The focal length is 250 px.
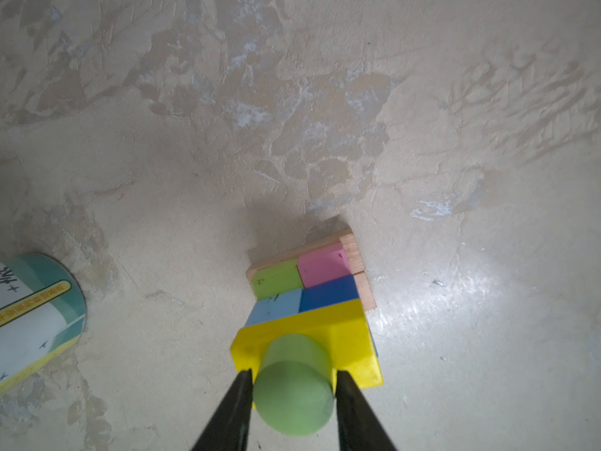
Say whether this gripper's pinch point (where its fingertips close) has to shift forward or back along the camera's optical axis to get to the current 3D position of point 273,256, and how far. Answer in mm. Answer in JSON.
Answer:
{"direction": "forward", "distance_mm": 83}

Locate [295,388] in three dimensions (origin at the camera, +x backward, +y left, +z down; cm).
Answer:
(-9.0, 0.2, 5.3)

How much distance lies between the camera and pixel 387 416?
196 mm

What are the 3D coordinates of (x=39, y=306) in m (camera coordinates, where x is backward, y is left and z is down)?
(-0.172, 0.181, 0.053)

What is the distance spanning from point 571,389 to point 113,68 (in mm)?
370

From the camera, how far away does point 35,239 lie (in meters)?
0.196

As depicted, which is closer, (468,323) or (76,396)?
(468,323)

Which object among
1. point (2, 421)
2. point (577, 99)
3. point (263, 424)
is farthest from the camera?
point (2, 421)

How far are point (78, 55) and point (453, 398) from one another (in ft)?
1.136

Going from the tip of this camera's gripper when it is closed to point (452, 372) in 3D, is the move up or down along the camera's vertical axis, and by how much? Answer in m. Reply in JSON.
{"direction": "down", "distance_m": 0.049}

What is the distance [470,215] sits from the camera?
16.2cm

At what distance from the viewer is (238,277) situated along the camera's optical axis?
0.609ft

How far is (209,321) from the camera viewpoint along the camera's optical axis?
0.195m

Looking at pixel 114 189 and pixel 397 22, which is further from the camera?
pixel 114 189

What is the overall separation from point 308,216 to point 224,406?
11.6 cm

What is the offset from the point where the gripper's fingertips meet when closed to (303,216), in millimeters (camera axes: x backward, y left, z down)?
(-77, -5, -54)

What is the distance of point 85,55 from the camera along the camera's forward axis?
165 millimetres

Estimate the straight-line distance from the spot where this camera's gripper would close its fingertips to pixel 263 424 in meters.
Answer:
0.155

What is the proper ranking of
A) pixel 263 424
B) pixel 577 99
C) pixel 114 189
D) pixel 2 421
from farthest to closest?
pixel 2 421, pixel 263 424, pixel 114 189, pixel 577 99

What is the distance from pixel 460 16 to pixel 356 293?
0.156 m

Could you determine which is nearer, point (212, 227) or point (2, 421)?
point (212, 227)

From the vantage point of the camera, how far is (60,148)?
7.08 inches

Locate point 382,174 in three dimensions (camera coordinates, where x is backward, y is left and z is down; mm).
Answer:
(-162, -52, -31)

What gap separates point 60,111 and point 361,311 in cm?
23.6

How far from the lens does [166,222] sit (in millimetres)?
183

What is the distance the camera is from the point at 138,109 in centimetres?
16.9

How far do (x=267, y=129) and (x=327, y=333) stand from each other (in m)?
0.120
